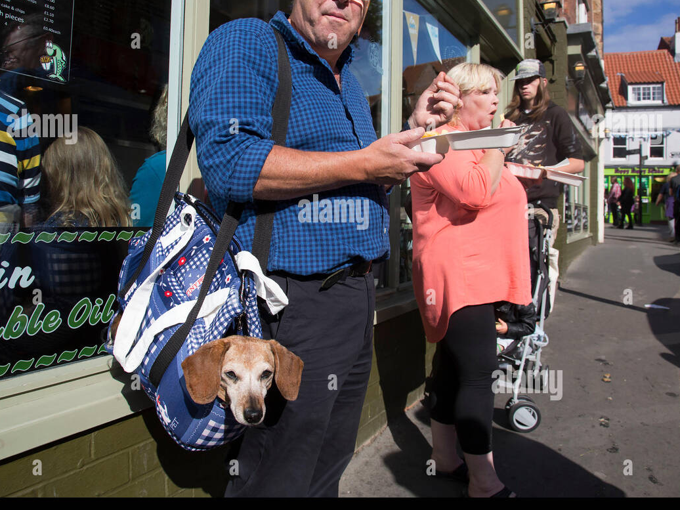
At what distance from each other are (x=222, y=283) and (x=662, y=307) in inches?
305

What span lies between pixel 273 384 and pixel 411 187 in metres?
1.51

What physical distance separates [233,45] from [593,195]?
742 inches

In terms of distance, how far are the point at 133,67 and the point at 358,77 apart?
6.48 ft

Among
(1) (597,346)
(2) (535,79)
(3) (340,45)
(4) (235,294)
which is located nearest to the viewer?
(4) (235,294)

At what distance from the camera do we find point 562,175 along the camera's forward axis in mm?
2972

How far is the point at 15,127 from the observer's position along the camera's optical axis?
5.51 feet

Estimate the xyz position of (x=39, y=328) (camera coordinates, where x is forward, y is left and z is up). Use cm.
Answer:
(176, 103, -25)

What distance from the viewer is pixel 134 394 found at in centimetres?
192

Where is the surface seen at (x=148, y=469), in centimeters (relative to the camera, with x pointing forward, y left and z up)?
(197, 72, -81)

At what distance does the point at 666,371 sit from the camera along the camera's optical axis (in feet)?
16.0

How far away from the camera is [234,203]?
139 centimetres

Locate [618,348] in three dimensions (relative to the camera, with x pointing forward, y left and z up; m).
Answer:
(5.58, -2.96, -1.00)

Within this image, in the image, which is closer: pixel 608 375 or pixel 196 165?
pixel 196 165

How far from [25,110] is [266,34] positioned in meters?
0.88

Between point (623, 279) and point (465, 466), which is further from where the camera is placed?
point (623, 279)

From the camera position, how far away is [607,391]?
443cm

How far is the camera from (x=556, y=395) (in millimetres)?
4325

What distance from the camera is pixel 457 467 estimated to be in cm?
294

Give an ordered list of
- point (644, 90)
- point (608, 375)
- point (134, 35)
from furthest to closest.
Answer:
point (644, 90) > point (608, 375) > point (134, 35)

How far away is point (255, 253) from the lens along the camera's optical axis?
1.41 meters

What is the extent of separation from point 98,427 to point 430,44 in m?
4.26

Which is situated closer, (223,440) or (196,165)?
(223,440)
